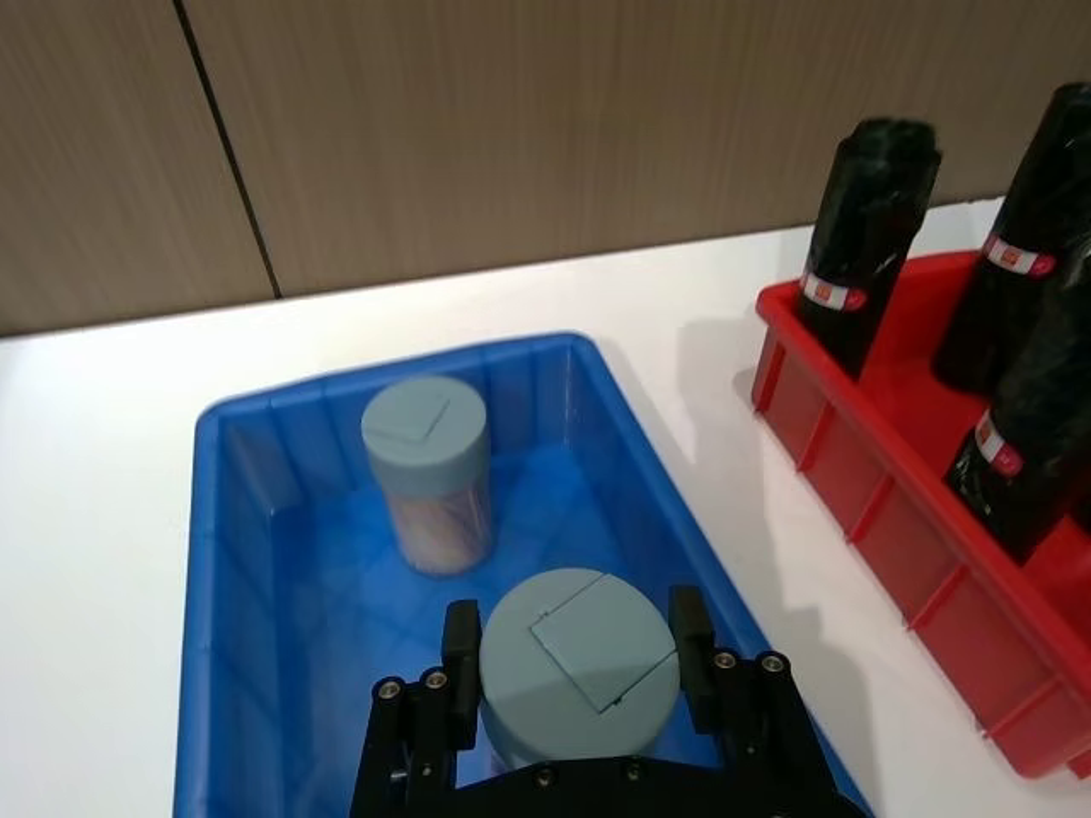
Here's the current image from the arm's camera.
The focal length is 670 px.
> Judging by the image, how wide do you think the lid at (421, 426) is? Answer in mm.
47 mm
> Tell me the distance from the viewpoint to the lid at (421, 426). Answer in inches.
10.3 in
